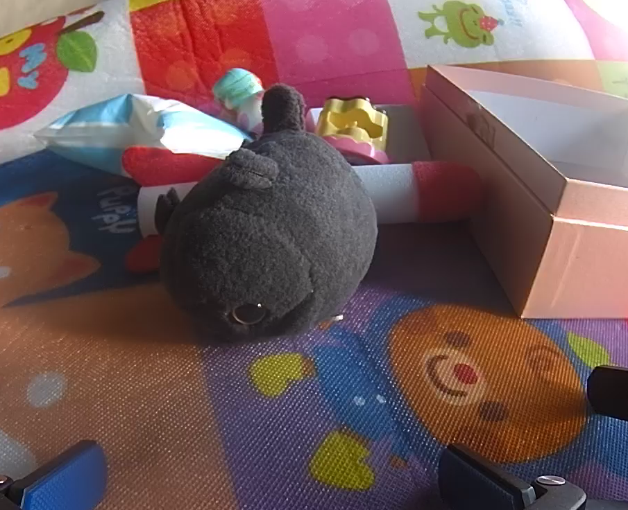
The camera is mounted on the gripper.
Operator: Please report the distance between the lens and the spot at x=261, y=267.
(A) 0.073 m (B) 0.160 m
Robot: (B)
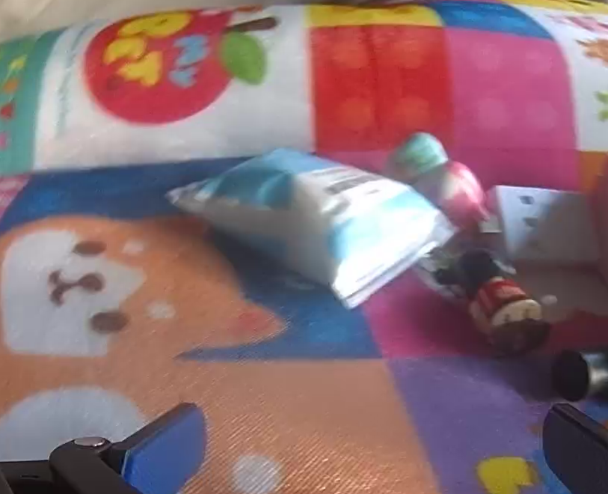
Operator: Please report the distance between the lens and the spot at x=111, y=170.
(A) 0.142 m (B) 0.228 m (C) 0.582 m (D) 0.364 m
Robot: (D)
